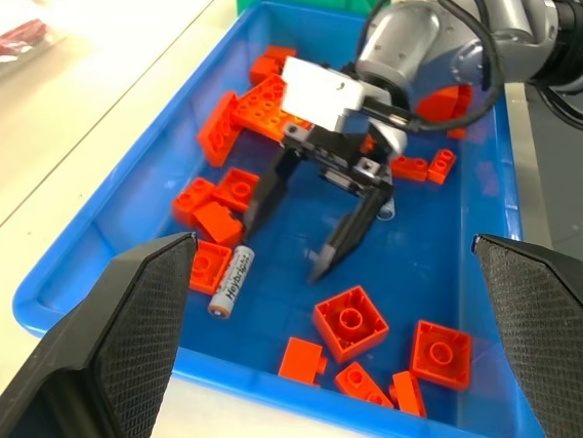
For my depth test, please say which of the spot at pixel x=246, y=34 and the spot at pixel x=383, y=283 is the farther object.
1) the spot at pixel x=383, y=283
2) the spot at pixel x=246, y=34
2
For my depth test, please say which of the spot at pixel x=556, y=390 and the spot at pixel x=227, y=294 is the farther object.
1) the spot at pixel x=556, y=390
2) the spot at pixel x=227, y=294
2
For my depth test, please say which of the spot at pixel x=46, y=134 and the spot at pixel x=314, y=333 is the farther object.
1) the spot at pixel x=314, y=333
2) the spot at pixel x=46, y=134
2
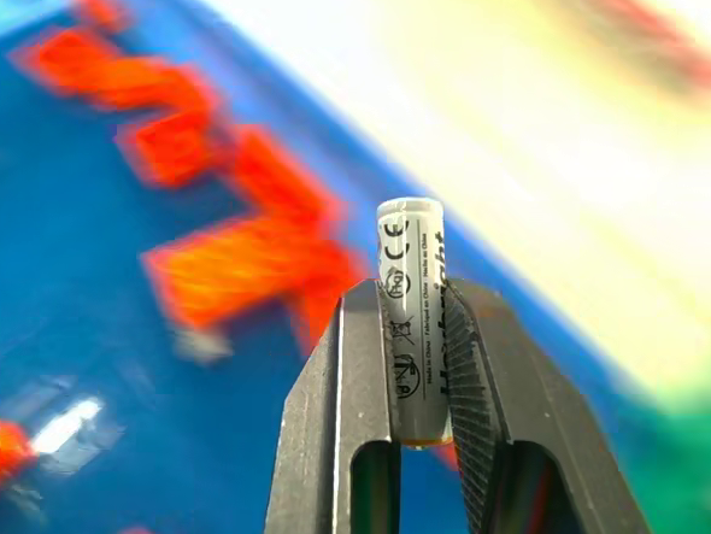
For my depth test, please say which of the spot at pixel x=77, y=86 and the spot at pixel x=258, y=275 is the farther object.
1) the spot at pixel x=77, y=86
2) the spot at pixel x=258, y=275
1
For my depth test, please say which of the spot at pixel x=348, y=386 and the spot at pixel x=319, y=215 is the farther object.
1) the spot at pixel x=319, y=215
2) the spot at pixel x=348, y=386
1
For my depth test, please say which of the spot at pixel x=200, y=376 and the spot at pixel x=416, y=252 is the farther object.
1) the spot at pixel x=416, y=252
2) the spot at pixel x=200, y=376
2
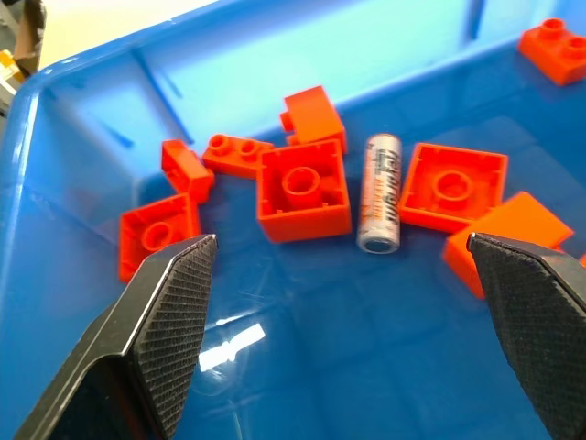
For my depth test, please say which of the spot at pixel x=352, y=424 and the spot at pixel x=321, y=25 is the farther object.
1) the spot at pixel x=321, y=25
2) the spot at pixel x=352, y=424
1
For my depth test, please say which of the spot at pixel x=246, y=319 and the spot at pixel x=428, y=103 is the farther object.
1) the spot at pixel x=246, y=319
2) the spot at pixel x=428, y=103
2
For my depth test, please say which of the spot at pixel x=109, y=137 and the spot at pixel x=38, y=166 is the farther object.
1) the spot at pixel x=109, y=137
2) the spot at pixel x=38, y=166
1
